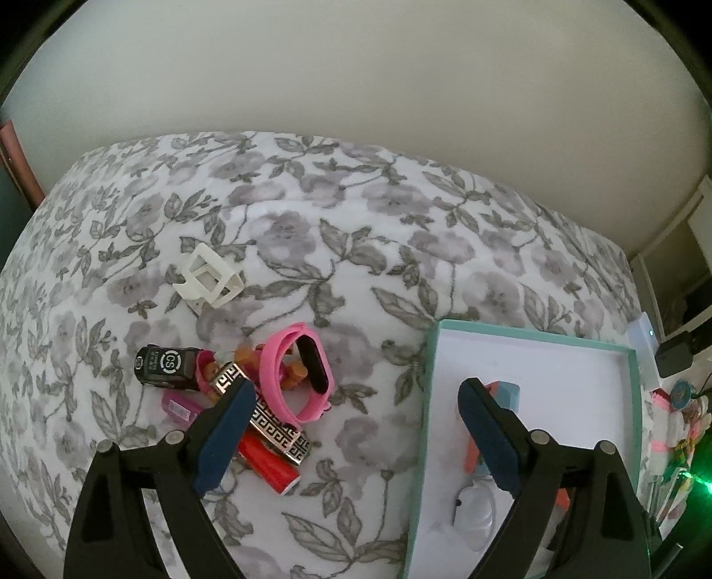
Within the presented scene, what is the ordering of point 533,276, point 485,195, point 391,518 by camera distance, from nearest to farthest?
1. point 391,518
2. point 533,276
3. point 485,195

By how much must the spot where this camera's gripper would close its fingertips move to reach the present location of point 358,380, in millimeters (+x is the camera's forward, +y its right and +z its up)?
(70, 3, -21)

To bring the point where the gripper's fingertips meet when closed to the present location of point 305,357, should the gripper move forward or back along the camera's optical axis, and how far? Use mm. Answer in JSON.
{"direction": "forward", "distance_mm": 49}

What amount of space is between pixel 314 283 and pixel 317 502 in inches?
6.91

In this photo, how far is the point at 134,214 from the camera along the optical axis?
0.26 m

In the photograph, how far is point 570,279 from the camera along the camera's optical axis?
0.27 meters

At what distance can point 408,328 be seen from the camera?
0.22 m

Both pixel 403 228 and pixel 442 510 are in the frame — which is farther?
pixel 403 228

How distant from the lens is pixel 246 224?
0.25 meters

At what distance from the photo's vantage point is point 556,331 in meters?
0.23

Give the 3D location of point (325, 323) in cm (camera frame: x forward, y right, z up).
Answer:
(21.7, -2.4, -1.3)

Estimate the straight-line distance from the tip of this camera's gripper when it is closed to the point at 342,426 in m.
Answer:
0.07

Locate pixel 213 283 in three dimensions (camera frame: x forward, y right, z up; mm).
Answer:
(201, -114, 19)

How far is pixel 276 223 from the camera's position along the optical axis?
0.842 ft

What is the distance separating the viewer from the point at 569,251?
0.952ft

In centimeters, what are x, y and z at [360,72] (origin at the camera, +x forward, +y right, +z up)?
(27.0, 0.8, 31.5)

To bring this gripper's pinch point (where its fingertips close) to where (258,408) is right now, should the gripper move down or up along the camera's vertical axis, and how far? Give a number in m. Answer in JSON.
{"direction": "down", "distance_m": 0.027}

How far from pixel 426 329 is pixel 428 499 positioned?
0.453ft

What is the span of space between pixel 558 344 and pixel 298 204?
0.30 metres

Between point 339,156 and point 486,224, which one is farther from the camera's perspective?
point 339,156

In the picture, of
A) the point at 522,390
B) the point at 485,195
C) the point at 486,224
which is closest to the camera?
the point at 522,390

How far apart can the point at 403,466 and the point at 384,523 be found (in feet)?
0.16

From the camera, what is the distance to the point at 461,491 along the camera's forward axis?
0.16m

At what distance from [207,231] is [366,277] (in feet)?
0.57

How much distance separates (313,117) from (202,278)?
0.30 m

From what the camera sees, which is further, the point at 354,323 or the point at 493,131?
the point at 493,131

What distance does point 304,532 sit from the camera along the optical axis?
145 millimetres
